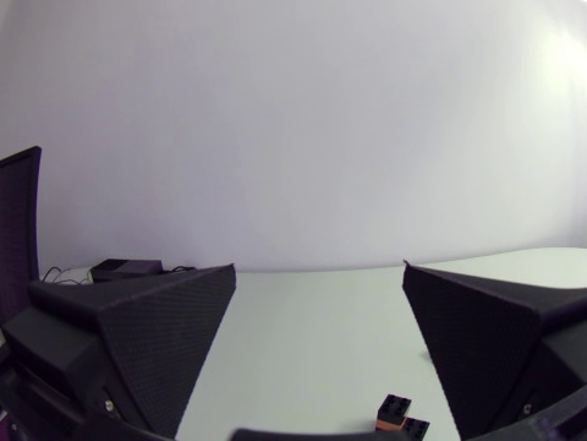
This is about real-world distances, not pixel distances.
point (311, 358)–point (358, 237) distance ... 17.1 inches
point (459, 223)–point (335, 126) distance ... 19.2 inches
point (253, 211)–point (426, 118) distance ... 22.5 inches
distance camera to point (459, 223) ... 29.9 inches
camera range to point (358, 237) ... 31.5 inches
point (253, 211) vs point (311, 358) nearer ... point (311, 358)
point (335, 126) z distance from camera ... 28.4 inches
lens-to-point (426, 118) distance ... 27.1 inches
